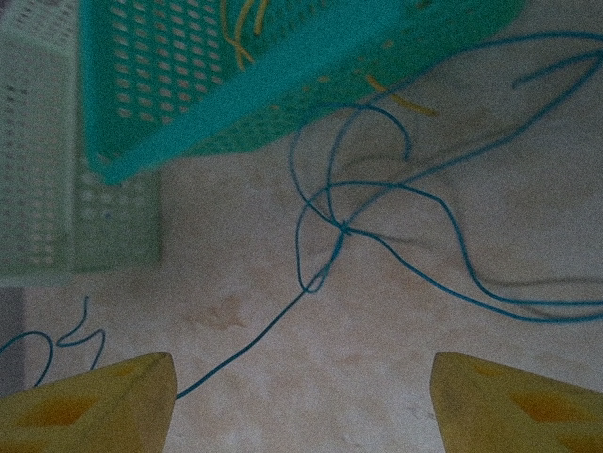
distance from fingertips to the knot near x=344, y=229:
0.142m
